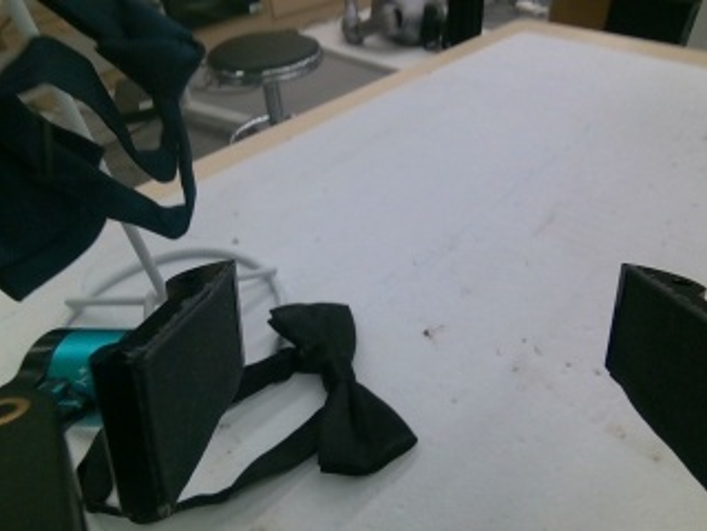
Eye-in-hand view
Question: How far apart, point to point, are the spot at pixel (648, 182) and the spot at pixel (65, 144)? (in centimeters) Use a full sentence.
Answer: The real-world distance between the spot at pixel (648, 182) and the spot at pixel (65, 144) is approximately 38 cm.

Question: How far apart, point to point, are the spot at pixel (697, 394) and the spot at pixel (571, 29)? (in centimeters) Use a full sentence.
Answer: The real-world distance between the spot at pixel (697, 394) and the spot at pixel (571, 29) is approximately 74 cm.

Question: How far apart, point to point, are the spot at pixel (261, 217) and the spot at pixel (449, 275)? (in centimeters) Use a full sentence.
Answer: The real-world distance between the spot at pixel (261, 217) and the spot at pixel (449, 275) is approximately 15 cm.

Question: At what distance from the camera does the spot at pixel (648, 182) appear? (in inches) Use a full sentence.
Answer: The distance between the lens and the spot at pixel (648, 182) is 14 in.

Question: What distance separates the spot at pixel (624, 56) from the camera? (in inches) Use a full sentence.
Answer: From the viewpoint of this photo, the spot at pixel (624, 56) is 21 in away.

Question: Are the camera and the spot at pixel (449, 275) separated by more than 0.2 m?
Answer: Yep.

